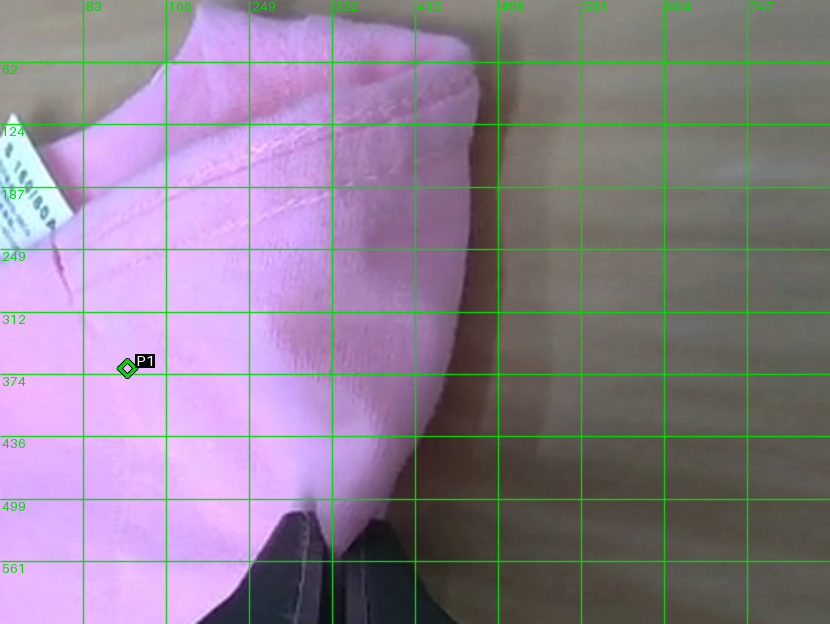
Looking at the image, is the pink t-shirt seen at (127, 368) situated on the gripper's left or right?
left
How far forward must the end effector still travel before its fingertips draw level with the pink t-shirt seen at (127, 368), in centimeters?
3.4 cm
